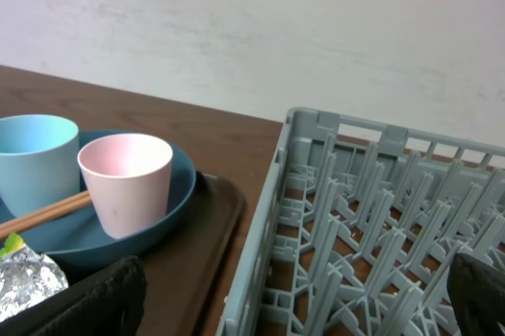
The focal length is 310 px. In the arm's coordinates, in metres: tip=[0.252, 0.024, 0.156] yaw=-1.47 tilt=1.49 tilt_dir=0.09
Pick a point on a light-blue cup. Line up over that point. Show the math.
Light-blue cup: at (33, 170)
Going straight down, the gripper lands: below the picture
Gap right in the picture ≈ -0.204 m
Gap up in the picture ≈ 0.154 m
Picture right, in the arm's axes = (cos(yaw), sin(yaw)) = (cos(-1.47), sin(-1.47)) = (0.101, -0.995)
Picture up, in the arm's axes = (-sin(yaw), cos(yaw)) = (0.995, 0.101)
Move = gap right * picture right + gap up * picture up = -0.204 * (0.101, -0.995) + 0.154 * (0.995, 0.101) = (0.133, 0.219) m
Goal = tip + move = (0.252, 0.024) + (0.133, 0.219) = (0.385, 0.243) m
Distance to move = sqrt(0.133^2 + 0.219^2) = 0.256 m
Already lined up (within 0.02 m)? 0.256 >= 0.02, so no
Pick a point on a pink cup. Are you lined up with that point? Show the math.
Pink cup: at (124, 159)
Going straight down, the gripper lands: below the picture
Gap right in the picture ≈ -0.152 m
Gap up in the picture ≈ 0.200 m
Picture right, in the arm's axes = (cos(yaw), sin(yaw)) = (cos(-1.47), sin(-1.47)) = (0.101, -0.995)
Picture up, in the arm's axes = (-sin(yaw), cos(yaw)) = (0.995, 0.101)
Move = gap right * picture right + gap up * picture up = -0.152 * (0.101, -0.995) + 0.200 * (0.995, 0.101) = (0.184, 0.171) m
Goal = tip + move = (0.252, 0.024) + (0.184, 0.171) = (0.436, 0.195) m
Distance to move = sqrt(0.184^2 + 0.171^2) = 0.251 m
Lined up (within 0.02 m)? 0.251 >= 0.02, so no
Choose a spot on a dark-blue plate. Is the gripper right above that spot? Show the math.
Dark-blue plate: at (73, 239)
Going straight down, the gripper lands: below the picture
Gap right in the picture ≈ -0.181 m
Gap up in the picture ≈ 0.148 m
Picture right, in the arm's axes = (cos(yaw), sin(yaw)) = (cos(-1.47), sin(-1.47)) = (0.101, -0.995)
Picture up, in the arm's axes = (-sin(yaw), cos(yaw)) = (0.995, 0.101)
Move = gap right * picture right + gap up * picture up = -0.181 * (0.101, -0.995) + 0.148 * (0.995, 0.101) = (0.129, 0.195) m
Goal = tip + move = (0.252, 0.024) + (0.129, 0.195) = (0.381, 0.219) m
Distance to move = sqrt(0.129^2 + 0.195^2) = 0.234 m
Lined up (within 0.02 m)? 0.234 >= 0.02, so no
